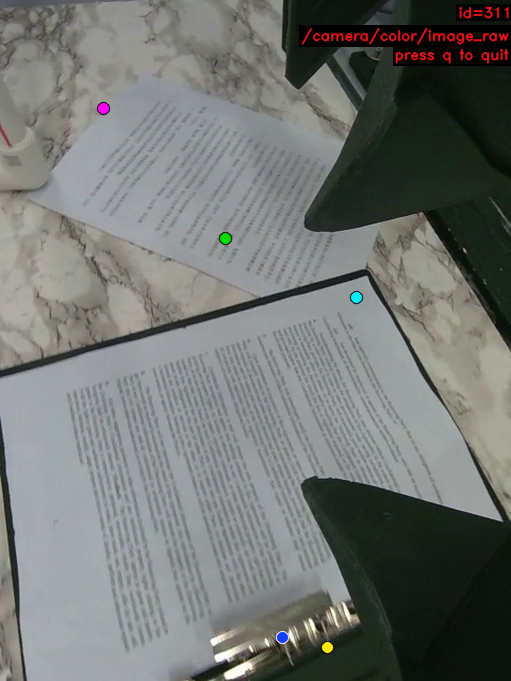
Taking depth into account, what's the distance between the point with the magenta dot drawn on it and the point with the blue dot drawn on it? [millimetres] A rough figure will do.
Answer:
482
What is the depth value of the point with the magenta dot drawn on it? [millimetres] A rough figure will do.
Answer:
425
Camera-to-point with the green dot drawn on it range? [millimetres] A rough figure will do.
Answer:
364
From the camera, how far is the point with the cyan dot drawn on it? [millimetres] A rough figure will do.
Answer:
349
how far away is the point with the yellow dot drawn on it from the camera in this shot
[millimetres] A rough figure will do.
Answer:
239
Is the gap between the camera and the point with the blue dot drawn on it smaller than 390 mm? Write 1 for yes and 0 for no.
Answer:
1
